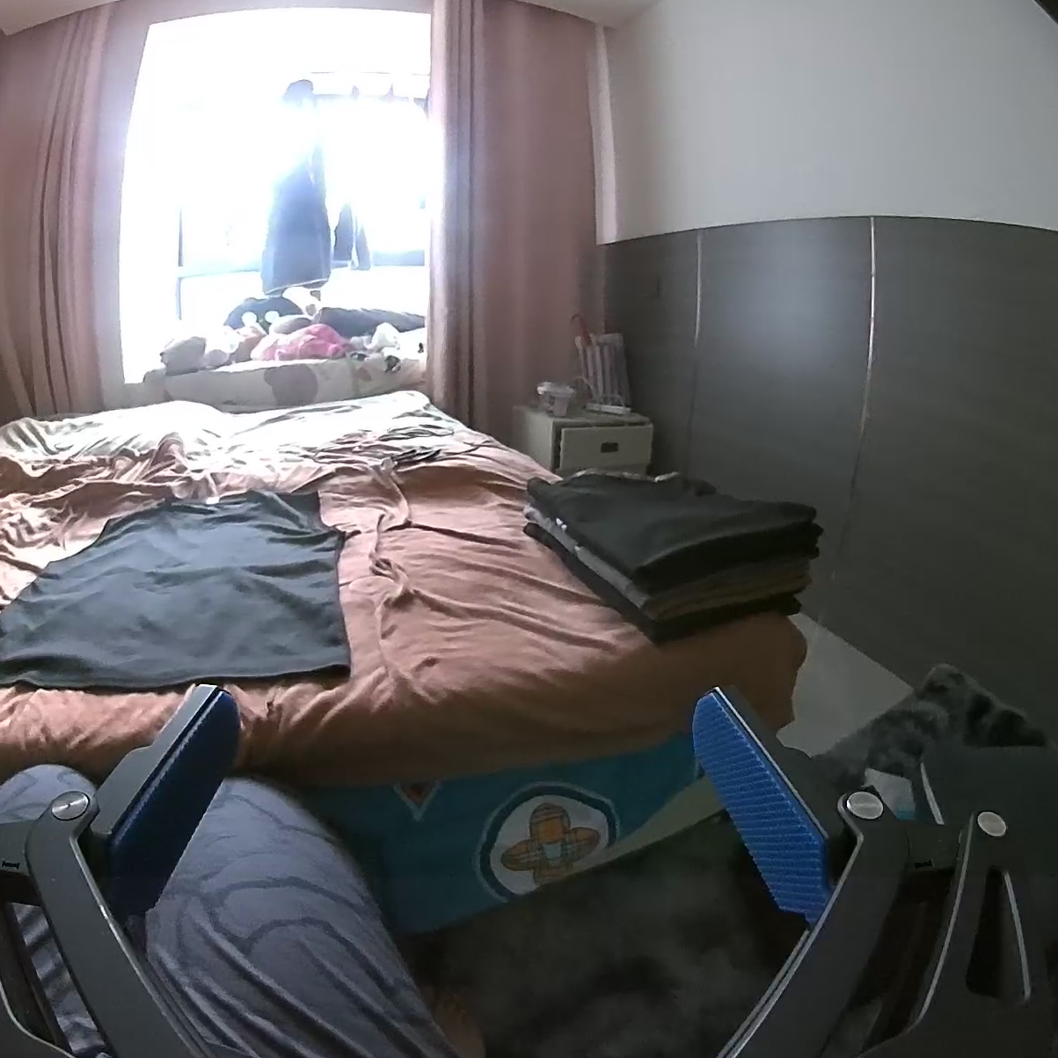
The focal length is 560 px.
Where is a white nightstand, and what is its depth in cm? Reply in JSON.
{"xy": [568, 443], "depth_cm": 182.1}
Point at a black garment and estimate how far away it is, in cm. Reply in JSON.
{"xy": [671, 530], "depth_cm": 57.4}
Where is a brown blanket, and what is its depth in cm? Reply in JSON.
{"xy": [485, 661], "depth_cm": 49.4}
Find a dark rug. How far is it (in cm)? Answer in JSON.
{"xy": [627, 971], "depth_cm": 49.8}
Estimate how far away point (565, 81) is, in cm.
165.1
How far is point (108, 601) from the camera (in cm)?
58.6
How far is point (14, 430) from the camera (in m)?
1.22
